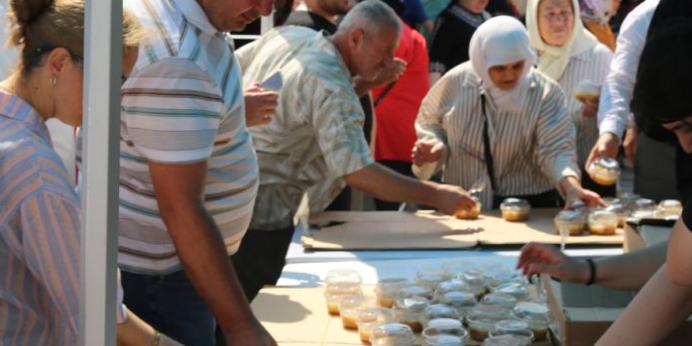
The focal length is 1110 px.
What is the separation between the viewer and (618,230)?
3704mm

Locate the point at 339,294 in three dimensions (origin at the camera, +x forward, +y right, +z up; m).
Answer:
(2.72, -0.02, -0.30)

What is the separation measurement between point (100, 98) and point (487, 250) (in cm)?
217

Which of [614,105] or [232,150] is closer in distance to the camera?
[232,150]

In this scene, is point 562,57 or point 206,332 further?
point 562,57

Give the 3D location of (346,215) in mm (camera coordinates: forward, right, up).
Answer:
(4101, 3, -157)

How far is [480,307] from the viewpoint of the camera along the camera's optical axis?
255cm

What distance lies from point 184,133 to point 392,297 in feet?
2.54

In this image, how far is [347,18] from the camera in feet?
12.2

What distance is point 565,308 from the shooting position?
2.21 m

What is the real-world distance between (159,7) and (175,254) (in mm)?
557

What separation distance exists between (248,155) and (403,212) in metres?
1.63

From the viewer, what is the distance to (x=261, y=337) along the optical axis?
215 centimetres

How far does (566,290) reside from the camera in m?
2.43

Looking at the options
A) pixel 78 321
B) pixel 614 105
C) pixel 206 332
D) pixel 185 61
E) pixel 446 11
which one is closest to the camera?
pixel 78 321

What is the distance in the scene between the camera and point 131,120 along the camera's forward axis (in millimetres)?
2214

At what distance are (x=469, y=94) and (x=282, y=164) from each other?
3.44ft

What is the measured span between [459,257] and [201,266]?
1.40 metres

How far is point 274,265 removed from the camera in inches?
129

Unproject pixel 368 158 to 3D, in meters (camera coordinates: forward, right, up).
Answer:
(3.55, 0.07, 0.05)

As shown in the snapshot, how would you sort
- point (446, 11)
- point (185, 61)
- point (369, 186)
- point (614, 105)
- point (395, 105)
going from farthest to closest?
point (446, 11) → point (395, 105) → point (614, 105) → point (369, 186) → point (185, 61)

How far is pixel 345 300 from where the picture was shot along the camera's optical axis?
2621mm

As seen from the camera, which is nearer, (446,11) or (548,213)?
(548,213)
